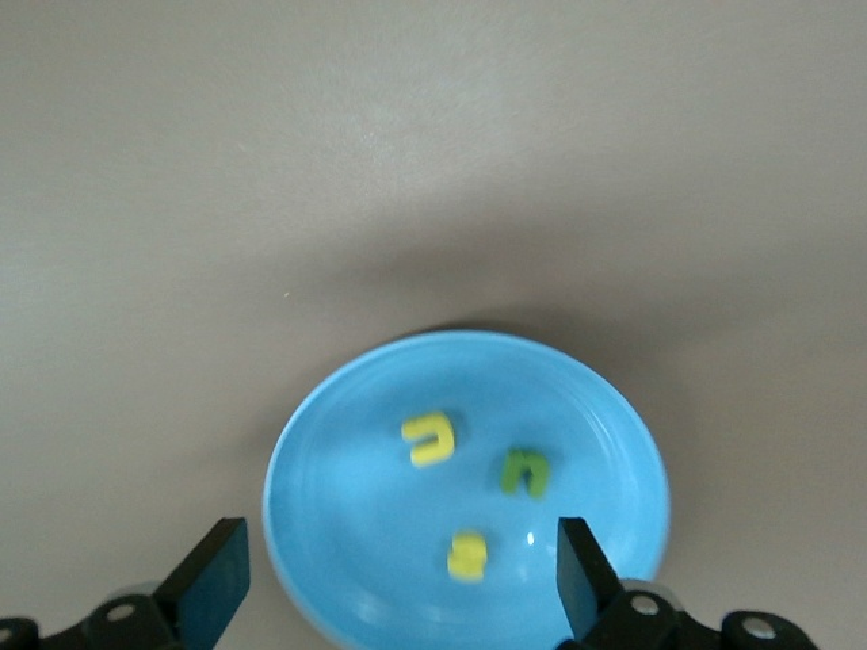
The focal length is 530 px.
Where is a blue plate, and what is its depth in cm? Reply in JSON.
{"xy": [362, 522], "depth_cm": 27.7}
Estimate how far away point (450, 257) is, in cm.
24.5
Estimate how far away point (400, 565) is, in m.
0.284
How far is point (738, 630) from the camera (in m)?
0.095
